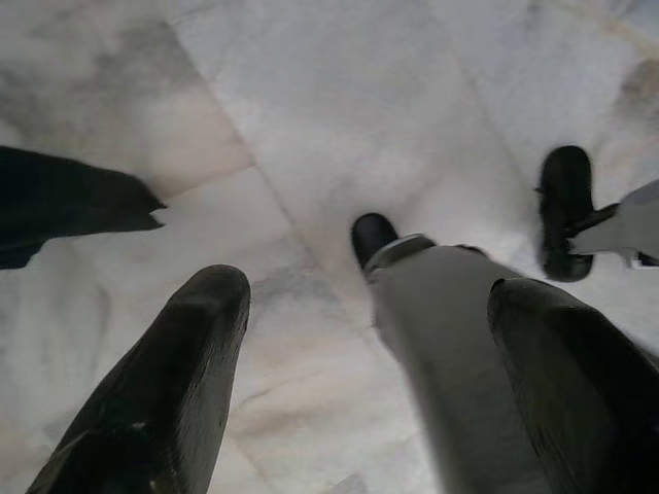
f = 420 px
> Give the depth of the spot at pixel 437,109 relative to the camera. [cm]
59.8 centimetres
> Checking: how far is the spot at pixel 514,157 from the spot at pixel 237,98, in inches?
16.1 inches
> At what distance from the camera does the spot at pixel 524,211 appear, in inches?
24.4 inches
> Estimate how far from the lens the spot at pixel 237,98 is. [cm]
60.1 centimetres
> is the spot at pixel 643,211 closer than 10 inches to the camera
no
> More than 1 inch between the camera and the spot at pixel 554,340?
yes
